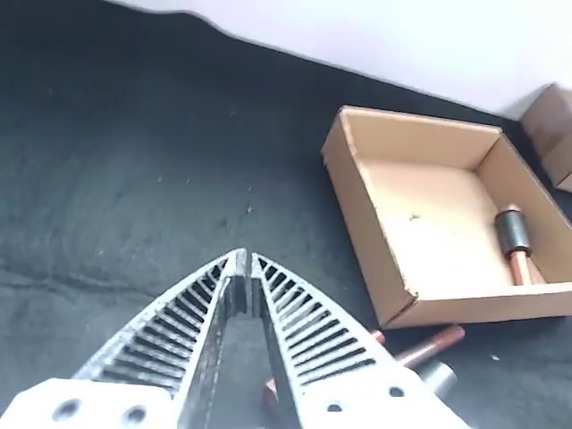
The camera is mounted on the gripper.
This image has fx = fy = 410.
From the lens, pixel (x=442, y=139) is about 33 centimetres away.
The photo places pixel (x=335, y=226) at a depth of 27 centimetres.
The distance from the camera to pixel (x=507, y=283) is 28 centimetres.
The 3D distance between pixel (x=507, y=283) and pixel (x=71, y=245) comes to 27 centimetres.
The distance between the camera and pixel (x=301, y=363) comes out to 9 centimetres.
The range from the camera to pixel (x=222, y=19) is 39 centimetres.
